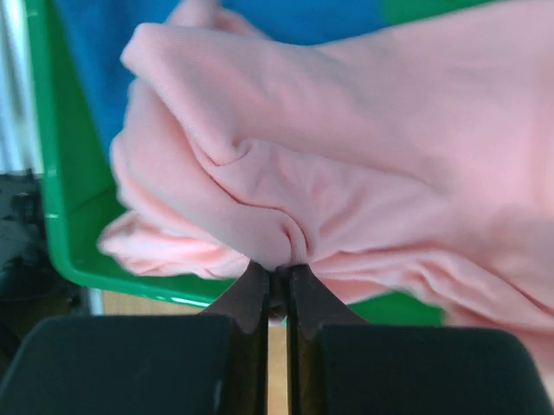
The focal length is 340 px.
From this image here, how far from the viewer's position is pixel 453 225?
0.669 feet

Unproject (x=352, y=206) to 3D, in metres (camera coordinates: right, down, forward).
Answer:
(0.035, -0.002, 0.170)

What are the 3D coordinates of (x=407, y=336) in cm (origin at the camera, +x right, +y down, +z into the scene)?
(1.2, 1.2, 3.2)

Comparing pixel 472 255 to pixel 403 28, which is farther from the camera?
pixel 472 255

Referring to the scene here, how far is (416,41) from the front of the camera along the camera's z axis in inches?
7.20

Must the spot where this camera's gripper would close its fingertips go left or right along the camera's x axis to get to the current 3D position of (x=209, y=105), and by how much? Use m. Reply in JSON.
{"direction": "left", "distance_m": 0.028}

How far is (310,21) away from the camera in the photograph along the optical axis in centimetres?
17.6

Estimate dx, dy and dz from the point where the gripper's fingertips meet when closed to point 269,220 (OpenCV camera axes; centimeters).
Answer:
(-0.4, -1.6, -2.4)

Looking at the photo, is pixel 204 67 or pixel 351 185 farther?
pixel 351 185

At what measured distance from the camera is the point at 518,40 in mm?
180

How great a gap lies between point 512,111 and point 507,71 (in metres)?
0.022

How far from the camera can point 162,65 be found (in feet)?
0.418

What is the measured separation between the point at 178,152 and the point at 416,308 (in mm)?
181

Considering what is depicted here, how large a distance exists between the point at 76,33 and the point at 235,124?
0.091 meters

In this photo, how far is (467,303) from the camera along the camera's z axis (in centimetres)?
21.0

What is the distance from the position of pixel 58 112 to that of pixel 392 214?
0.182m

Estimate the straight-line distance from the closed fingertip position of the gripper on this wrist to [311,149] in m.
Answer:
0.060

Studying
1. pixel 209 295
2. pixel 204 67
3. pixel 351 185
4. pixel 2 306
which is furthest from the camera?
pixel 2 306

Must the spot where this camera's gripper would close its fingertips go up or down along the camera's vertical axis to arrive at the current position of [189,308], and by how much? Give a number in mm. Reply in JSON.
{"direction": "down", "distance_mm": 63}

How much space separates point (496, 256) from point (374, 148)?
0.109 m

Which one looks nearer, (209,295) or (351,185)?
(351,185)

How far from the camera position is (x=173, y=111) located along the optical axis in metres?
0.129

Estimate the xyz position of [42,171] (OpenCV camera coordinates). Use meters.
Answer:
(-0.129, -0.021, 0.180)

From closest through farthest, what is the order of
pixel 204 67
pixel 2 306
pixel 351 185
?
pixel 204 67 < pixel 351 185 < pixel 2 306

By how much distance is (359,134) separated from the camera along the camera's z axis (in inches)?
7.19

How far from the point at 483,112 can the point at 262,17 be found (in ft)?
0.435

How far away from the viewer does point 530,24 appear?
177mm
